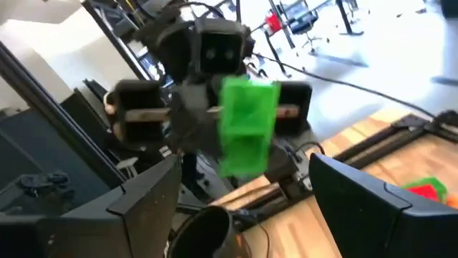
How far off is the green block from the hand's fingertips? 1.7 inches
